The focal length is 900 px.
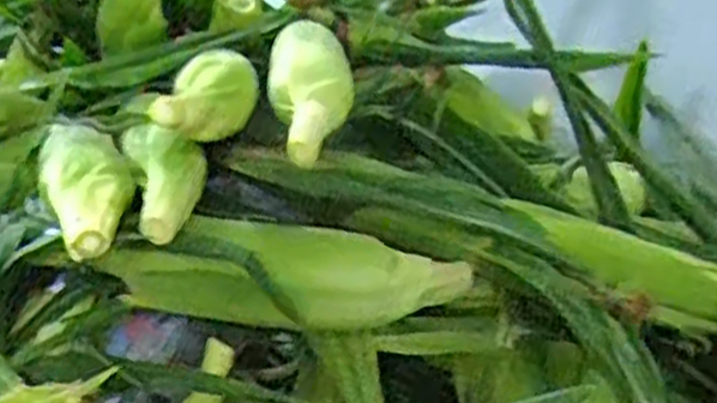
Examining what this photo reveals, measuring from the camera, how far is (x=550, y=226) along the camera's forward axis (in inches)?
25.25

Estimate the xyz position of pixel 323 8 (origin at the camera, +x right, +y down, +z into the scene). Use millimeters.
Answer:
(-29, -154, 730)

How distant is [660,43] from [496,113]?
1.127 feet

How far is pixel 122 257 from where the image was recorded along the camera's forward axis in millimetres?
540

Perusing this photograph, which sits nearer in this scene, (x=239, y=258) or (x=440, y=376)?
(x=239, y=258)

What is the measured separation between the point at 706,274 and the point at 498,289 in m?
0.14

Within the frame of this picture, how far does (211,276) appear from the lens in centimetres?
53.7

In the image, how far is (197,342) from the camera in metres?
0.57

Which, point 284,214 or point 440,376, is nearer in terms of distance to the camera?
point 440,376

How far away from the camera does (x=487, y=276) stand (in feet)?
2.00

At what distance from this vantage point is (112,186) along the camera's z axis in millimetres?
521

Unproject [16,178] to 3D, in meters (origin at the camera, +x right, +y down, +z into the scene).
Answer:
(-0.255, -0.018, 0.654)

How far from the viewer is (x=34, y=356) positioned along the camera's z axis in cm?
51.5

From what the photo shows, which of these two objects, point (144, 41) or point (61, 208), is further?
point (144, 41)

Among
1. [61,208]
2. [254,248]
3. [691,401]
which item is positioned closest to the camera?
[61,208]

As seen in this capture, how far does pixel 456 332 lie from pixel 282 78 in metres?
0.20

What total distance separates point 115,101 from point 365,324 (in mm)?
305

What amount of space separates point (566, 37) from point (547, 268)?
0.57 meters

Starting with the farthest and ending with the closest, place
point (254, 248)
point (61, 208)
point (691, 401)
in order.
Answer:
point (691, 401)
point (254, 248)
point (61, 208)

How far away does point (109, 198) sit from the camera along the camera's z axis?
509 millimetres

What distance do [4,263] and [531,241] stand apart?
342 mm

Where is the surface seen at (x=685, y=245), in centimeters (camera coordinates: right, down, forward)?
(23.2, 3.2, 67.8)

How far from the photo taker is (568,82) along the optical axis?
2.313 ft
